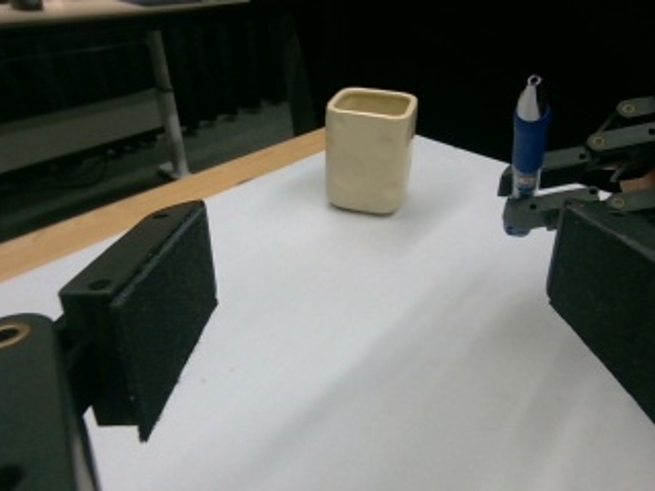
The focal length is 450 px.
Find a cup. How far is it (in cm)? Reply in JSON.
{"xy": [363, 191], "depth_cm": 44.4}
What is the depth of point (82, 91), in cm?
180.4
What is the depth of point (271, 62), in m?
2.568
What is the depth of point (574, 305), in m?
0.096
